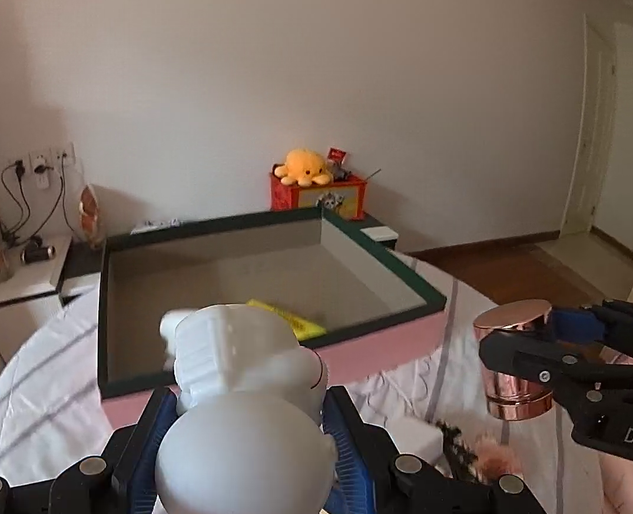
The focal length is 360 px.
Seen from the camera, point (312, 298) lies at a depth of 0.375m.
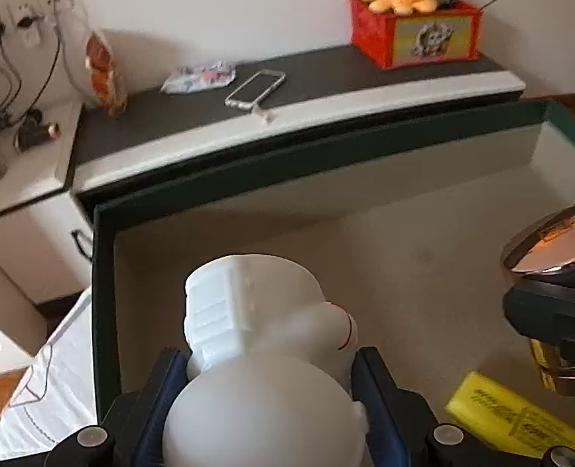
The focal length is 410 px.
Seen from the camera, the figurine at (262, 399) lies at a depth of 0.076m.
